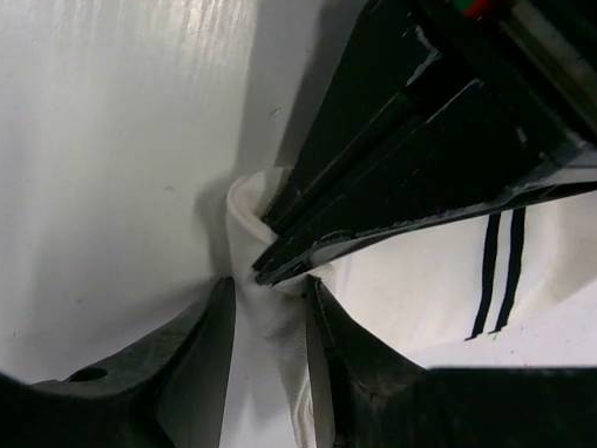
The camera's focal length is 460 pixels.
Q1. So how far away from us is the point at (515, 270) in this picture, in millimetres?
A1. 210 mm

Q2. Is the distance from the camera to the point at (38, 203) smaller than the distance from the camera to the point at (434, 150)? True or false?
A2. false

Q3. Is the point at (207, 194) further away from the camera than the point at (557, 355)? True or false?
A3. false

